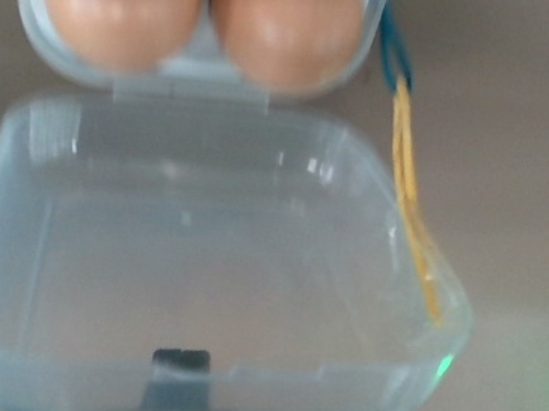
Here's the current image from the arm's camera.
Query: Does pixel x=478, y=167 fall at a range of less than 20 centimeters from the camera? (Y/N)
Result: N.
